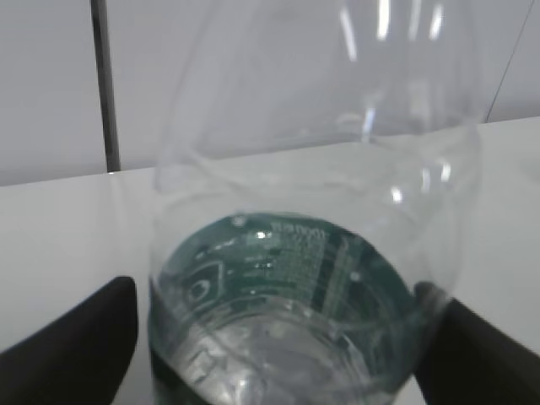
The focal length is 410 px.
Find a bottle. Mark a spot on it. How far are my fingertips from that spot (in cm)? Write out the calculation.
Where the fingertips would meet: at (277, 297), depth ≈ 12.0 cm
Bottle: at (317, 173), depth ≈ 33.3 cm
Ahead = object depth - fingertip depth = 33.3 - 12.0 = 21.3 cm
Right of the fingertips ≈ 3.6 cm
Down from the fingertips ≈ -4.4 cm
Distance = √(ahead² + right² + down²) = √(21.3² + 3.6² + (-4.4)²) = 22.0 cm
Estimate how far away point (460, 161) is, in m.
0.363
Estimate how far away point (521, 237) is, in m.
0.270
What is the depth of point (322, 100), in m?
0.346
